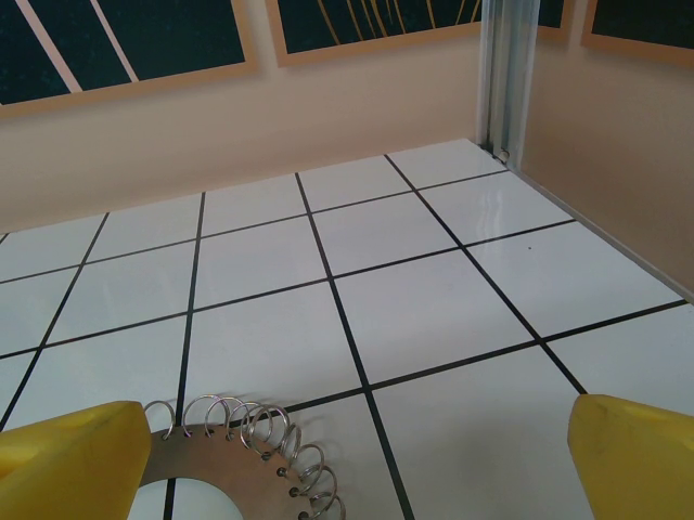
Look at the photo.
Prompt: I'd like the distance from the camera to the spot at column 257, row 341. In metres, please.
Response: 0.263 m

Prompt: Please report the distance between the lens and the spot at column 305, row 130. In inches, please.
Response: 18.5 in

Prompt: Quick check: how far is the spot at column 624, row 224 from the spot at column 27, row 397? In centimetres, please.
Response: 44.6 cm

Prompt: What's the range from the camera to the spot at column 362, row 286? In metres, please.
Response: 0.293 m

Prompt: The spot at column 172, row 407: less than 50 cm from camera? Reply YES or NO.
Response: YES

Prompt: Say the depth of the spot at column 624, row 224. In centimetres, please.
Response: 35.5 cm

